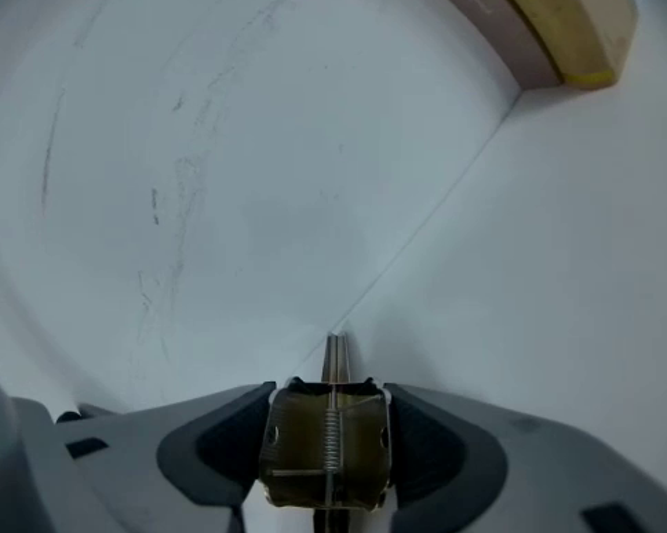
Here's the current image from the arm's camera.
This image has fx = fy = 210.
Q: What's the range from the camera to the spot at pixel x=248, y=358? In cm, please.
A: I'd estimate 19.3 centimeters.
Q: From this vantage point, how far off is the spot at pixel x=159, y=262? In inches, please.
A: I'd say 5.3 inches.
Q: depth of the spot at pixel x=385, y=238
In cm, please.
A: Approximately 15.4 centimeters.
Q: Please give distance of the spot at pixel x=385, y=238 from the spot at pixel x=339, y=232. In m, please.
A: My estimate is 0.035 meters.
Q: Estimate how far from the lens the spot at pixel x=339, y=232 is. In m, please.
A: Maybe 0.147 meters.
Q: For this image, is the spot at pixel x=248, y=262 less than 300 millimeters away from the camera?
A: Yes.
